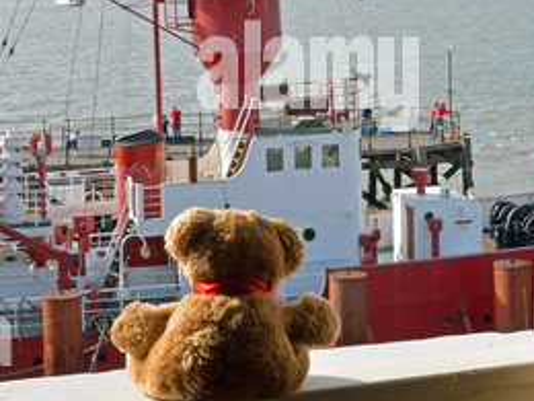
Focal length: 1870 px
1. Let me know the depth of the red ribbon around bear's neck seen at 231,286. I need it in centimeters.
around 196.0 cm
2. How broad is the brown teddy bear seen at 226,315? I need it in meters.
around 0.227 m
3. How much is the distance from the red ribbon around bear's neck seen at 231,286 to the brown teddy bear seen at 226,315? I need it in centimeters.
around 3.5 cm
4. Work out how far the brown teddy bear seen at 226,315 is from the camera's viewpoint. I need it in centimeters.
around 194.0 cm
